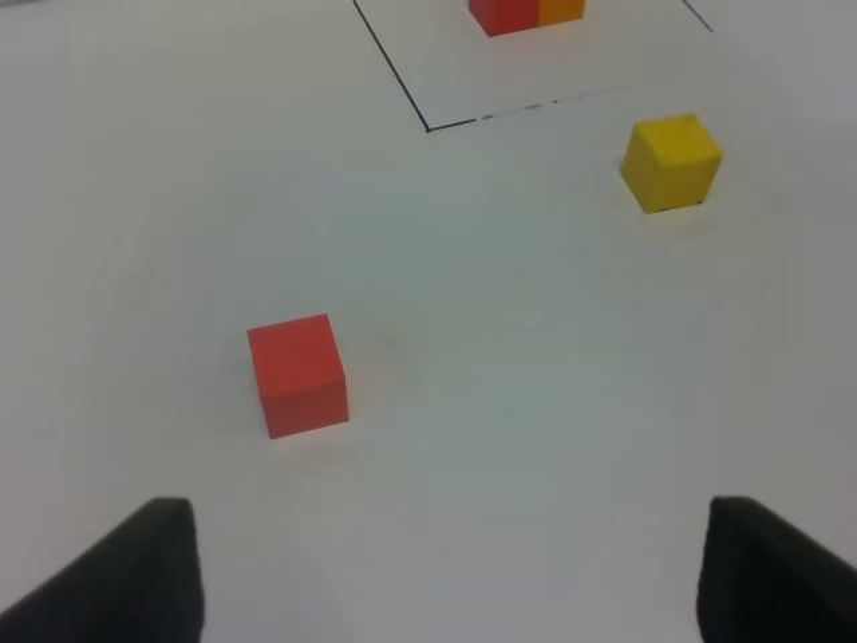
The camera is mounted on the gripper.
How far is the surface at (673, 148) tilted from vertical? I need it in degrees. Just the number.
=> 85
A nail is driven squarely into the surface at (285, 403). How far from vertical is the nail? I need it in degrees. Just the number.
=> 87
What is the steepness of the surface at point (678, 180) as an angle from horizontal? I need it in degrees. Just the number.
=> 83
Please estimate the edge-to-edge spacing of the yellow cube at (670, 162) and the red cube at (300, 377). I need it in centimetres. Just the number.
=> 21.7
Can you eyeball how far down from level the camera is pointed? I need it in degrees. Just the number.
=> 53
